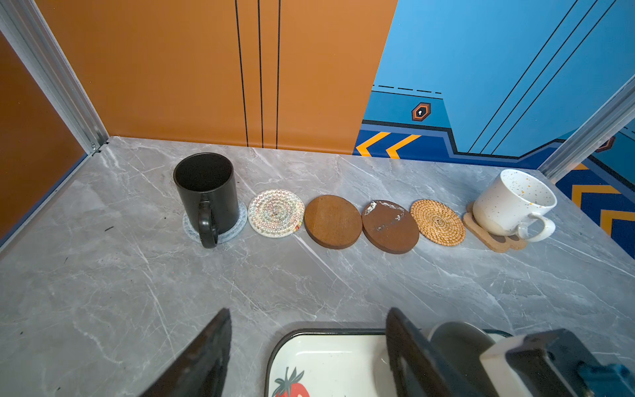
Operator: I want the one farther from the camera, point x=47, y=70 or point x=130, y=361.
Robot: Point x=47, y=70
Operator: I want the one farther from the camera, point x=354, y=314 or point x=417, y=65.
Robot: Point x=417, y=65
Operator: I want the one farther from the camera, point x=177, y=264 or point x=547, y=257.
Robot: Point x=547, y=257
